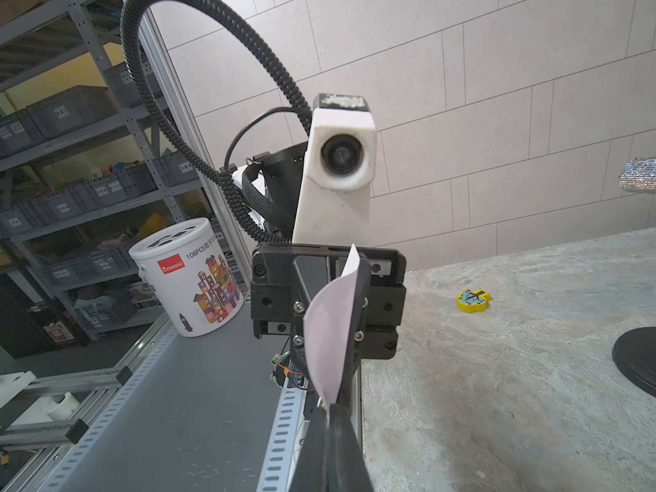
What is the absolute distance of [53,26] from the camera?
1485mm

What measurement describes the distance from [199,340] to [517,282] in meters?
0.704

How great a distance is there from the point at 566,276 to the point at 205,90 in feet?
2.675

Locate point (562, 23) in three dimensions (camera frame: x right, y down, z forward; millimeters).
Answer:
(411, -362, 509)

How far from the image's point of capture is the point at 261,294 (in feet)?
0.574

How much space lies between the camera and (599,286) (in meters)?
0.470

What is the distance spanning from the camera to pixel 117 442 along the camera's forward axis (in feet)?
1.502

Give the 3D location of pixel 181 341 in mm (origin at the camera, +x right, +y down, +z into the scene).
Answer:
(-363, 222, 669)

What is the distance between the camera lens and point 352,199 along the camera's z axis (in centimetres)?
16.4

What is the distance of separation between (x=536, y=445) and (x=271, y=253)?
14.40 inches

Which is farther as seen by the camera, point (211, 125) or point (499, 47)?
point (211, 125)

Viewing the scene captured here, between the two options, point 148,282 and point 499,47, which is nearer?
point 499,47

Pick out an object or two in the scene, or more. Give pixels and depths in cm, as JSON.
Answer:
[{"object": "white sticker sheet", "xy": [330, 333], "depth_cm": 9.4}, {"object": "small yellow toy", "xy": [472, 301], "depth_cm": 49.9}]

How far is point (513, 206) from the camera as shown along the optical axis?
2.100 ft

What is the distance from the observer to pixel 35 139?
1.732 m

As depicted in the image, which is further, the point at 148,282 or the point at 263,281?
the point at 148,282

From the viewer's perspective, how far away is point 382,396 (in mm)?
403

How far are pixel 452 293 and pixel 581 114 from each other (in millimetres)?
409
